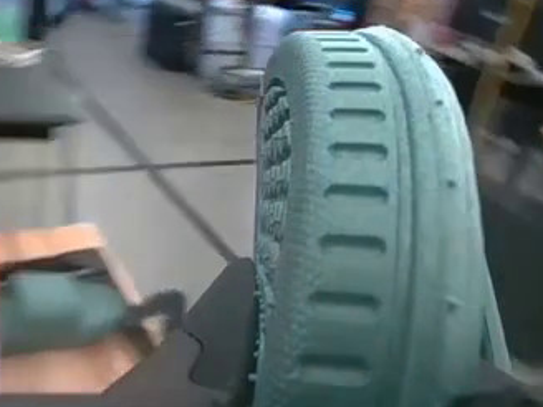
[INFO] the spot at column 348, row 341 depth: 65mm.
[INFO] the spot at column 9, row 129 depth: 918mm.
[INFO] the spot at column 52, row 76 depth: 1136mm.
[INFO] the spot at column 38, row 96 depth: 1009mm.
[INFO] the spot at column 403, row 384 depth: 62mm.
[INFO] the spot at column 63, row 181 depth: 2780mm.
